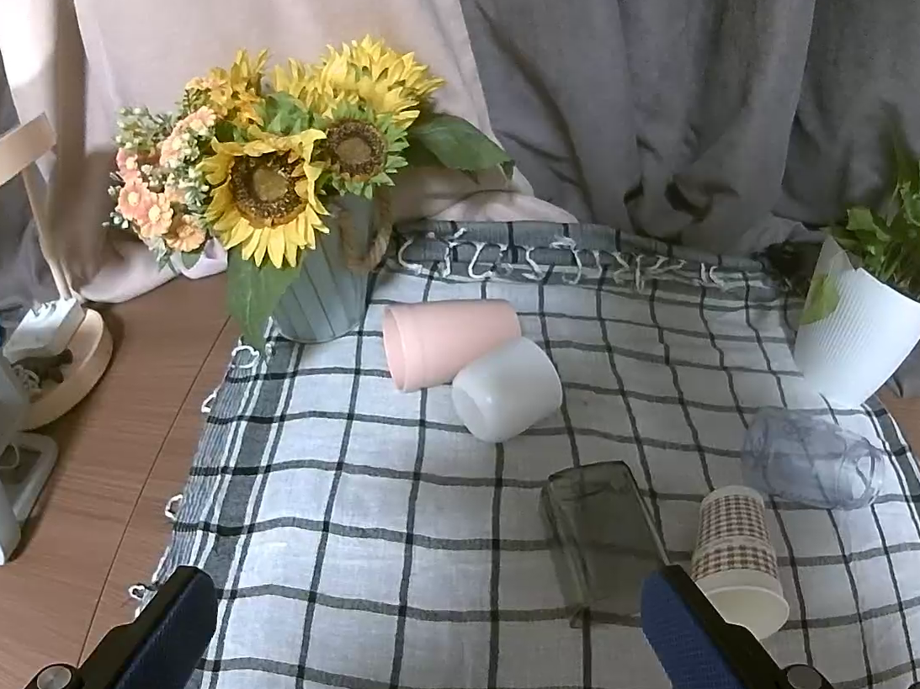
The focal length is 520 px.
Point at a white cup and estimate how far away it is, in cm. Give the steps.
Location: (507, 389)
Endpoints: (459, 418), (552, 365)
Apparent span = √((552 − 459)² + (418 − 365)²) = 107 px
Real span ≈ 8.1 cm
Depth = focal length × real span ÷ apparent span = 520 × 8.1 ÷ 107 = 39.4 cm
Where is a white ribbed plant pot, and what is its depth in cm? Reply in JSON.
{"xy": [848, 355], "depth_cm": 38.2}
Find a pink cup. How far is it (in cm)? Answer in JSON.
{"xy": [432, 340], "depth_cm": 40.3}
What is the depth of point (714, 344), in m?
0.482
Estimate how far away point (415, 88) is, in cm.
36.2
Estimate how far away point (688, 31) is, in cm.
33.4
